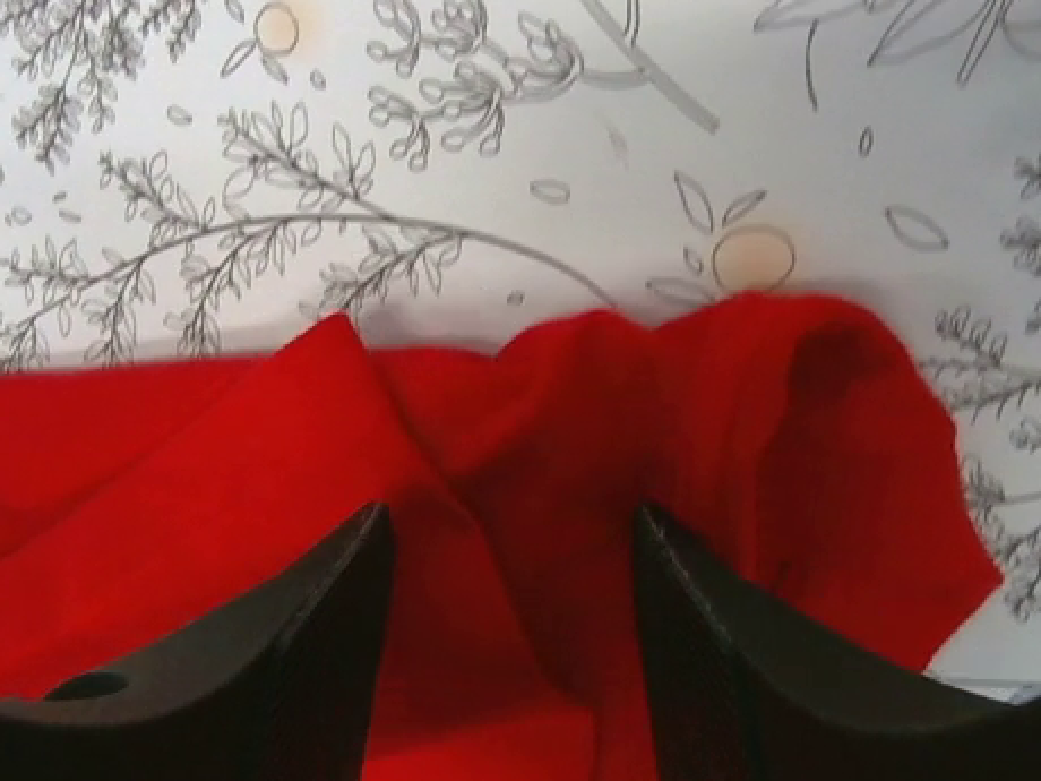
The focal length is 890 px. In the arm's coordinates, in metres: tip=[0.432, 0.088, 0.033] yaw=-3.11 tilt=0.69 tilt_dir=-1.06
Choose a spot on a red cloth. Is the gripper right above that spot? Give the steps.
Red cloth: pixel (5, 533)
Going straight down, the gripper lands at: (515, 515)
Offset right in the image ≈ -0.124 m
Offset up in the image ≈ -0.023 m
Image right, in the arm's axes = (cos(yaw), sin(yaw)) = (cos(-3.11), sin(-3.11)) = (-1.000, -0.032)
Image up, in the arm's axes = (-sin(yaw), cos(yaw)) = (0.032, -1.000)
Move = offset right · image right + offset up · image up = -0.124 · (-1.000, -0.032) + (-0.023) · (0.032, -1.000) = (0.123, 0.027) m
Goal = tip + move = (0.432, 0.088) + (0.123, 0.027) = (0.555, 0.115) m
Distance to move = √(0.123² + 0.027²) = 0.126 m
Lined up (within 0.02 m)? 0.126 ≥ 0.02, so no
